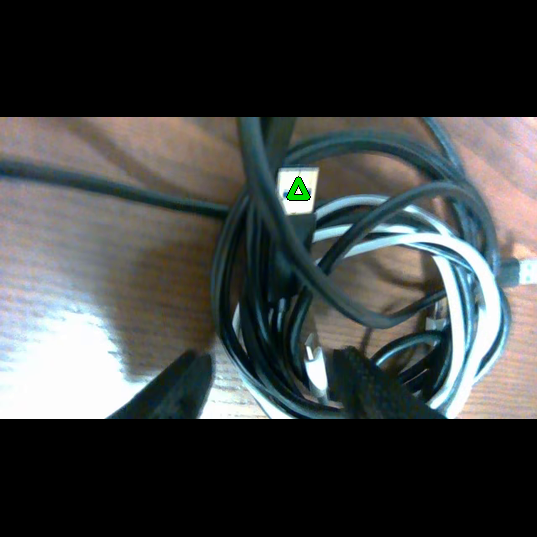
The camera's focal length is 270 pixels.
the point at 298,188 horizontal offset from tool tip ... 0.9 centimeters right
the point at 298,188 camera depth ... 8.4 centimeters
